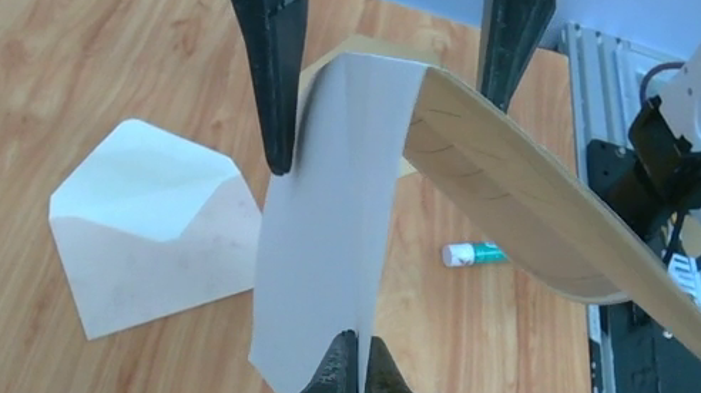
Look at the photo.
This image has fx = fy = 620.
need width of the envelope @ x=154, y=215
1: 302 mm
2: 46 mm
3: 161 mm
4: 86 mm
3
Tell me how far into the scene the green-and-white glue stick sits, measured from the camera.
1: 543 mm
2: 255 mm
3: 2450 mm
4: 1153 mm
1
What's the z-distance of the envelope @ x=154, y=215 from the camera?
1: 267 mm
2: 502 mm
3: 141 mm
2
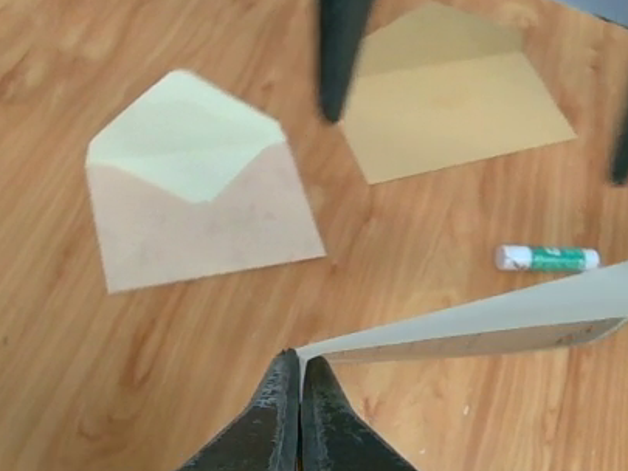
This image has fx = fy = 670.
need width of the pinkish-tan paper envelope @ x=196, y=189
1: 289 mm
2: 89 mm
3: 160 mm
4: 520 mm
3
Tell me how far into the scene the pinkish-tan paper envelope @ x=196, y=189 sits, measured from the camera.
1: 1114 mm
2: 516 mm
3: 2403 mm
2
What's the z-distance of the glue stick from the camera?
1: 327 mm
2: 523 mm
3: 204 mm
2
